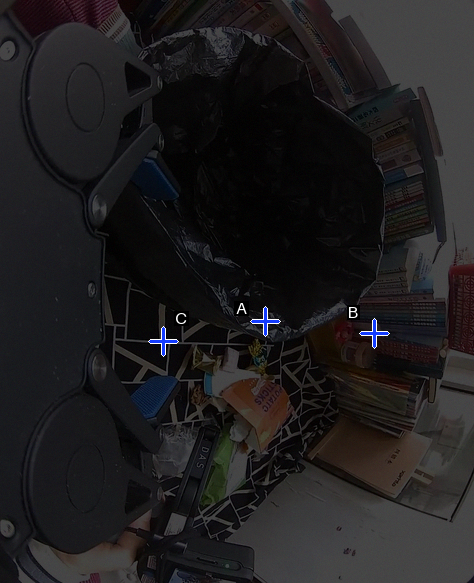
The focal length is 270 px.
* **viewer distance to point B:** 21.3 in.
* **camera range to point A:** 7.5 in.
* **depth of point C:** 15.6 in.
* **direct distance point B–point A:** 17.7 in.
